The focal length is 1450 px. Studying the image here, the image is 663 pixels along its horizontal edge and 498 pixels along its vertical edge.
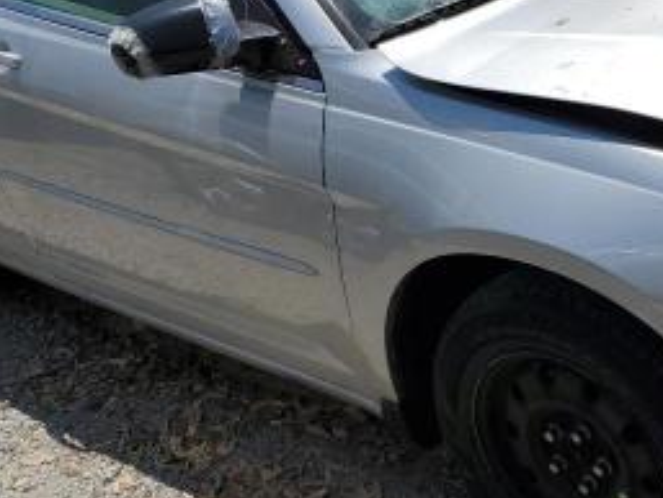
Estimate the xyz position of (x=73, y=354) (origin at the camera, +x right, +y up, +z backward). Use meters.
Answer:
(-0.77, -0.32, -4.48)

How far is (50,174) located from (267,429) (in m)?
0.85

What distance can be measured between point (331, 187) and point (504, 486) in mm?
673

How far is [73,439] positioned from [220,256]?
1.03m

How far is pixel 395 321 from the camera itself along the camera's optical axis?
287 cm

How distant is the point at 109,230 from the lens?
11.8 feet

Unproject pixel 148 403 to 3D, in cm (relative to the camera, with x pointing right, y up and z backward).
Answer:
(-50, -42, -408)

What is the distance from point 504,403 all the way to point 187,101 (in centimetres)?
99

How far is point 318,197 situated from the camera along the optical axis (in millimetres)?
2885

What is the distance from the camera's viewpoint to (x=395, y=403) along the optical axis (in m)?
3.02

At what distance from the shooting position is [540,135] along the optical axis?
2513 mm

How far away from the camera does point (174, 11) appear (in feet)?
9.32

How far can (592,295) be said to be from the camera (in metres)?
2.47

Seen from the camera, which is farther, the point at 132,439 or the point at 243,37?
the point at 132,439

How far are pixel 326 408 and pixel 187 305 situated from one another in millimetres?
535

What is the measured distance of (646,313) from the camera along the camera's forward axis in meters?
2.33

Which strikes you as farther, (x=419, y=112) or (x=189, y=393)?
(x=189, y=393)

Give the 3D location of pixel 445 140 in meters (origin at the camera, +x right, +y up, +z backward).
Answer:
(0.21, 0.20, -2.64)

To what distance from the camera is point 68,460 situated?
3.93 meters

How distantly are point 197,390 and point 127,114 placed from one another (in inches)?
40.1

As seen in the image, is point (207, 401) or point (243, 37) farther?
point (207, 401)
